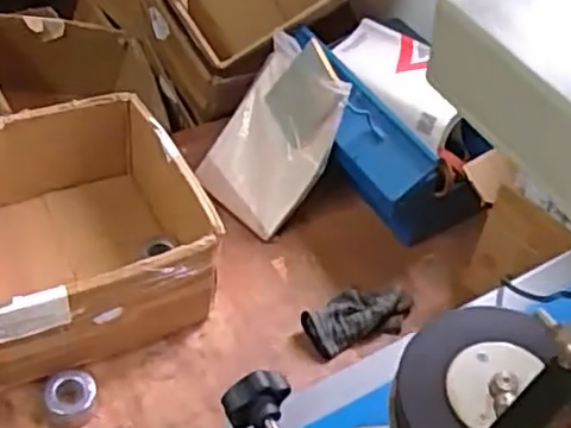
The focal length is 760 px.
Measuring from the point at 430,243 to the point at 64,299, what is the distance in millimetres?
585

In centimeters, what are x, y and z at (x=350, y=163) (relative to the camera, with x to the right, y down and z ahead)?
(9.4, -7.4, 110.8)

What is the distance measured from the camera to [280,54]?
115.7 centimetres

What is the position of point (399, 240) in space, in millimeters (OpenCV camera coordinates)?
(175, 41, 1193)

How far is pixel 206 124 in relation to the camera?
4.385ft

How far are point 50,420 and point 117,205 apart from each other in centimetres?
34.0

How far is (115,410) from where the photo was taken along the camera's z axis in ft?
3.110

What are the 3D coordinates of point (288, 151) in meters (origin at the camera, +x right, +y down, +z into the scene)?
(0.004, -0.096, 1.163)

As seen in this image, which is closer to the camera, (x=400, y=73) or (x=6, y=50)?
(x=400, y=73)

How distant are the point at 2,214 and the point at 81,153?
145mm

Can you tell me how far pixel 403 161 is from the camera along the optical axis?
1065mm

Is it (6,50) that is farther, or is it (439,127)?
(6,50)

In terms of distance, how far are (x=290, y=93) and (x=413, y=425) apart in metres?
0.694

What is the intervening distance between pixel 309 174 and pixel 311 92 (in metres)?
0.125

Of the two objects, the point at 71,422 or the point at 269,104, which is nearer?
the point at 71,422

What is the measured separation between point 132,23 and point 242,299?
839 millimetres

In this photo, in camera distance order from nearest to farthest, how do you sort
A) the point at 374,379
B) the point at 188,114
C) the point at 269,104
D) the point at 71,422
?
the point at 374,379 < the point at 71,422 < the point at 269,104 < the point at 188,114

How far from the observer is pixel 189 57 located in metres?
1.248

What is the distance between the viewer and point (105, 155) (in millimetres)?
1134

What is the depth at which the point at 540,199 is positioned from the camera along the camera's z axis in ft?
3.160

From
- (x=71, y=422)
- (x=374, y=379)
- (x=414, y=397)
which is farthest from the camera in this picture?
(x=71, y=422)

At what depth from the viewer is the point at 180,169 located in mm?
1031

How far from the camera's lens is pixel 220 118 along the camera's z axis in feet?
4.302
